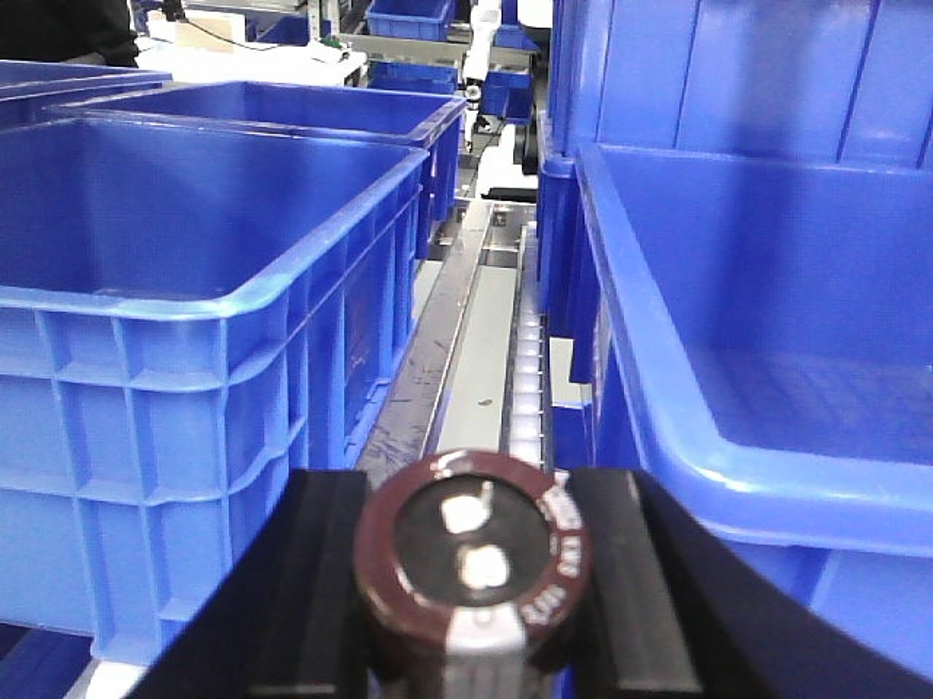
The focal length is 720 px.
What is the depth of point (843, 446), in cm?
50.1
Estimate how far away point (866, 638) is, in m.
0.189
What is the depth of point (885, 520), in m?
0.160
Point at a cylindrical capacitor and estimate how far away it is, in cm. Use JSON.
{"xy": [471, 557], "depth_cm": 8.3}
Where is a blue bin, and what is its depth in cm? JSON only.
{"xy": [206, 284], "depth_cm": 67.4}
